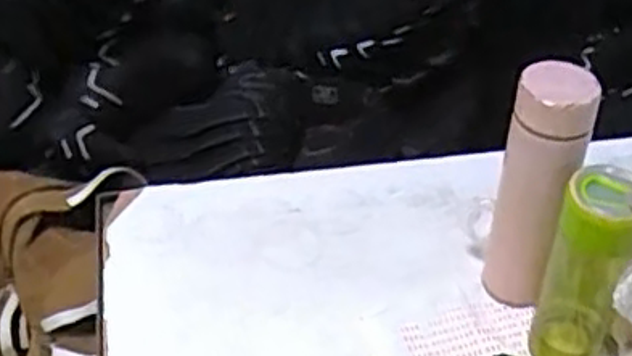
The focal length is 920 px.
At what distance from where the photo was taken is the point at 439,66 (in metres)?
1.808

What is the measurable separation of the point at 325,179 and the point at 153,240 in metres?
0.204

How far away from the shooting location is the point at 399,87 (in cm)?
181.1

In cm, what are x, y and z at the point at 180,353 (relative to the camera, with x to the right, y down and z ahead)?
(-11.6, 15.1, 80.9)

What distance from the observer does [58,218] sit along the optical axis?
1.570 metres

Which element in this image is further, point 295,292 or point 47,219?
point 47,219

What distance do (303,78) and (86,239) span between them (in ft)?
1.527

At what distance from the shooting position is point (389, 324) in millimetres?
835

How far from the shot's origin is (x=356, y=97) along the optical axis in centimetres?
158.2

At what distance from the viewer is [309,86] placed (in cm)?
156.6

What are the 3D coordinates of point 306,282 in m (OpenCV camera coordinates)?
(-0.009, 0.099, 0.883)

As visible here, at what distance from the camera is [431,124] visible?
1.872 meters

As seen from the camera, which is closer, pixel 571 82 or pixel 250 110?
pixel 571 82

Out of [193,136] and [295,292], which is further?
[193,136]

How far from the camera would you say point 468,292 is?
866 mm

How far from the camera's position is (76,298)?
1.531m

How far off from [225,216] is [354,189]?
5.62 inches

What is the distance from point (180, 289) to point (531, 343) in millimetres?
323

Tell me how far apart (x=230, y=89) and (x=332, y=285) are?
0.818 m

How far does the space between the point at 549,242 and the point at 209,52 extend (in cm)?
116.3

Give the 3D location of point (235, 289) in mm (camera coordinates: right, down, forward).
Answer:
(-75, 103, 869)

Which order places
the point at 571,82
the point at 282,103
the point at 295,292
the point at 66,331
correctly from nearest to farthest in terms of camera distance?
the point at 571,82
the point at 295,292
the point at 66,331
the point at 282,103

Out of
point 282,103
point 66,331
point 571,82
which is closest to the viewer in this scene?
point 571,82
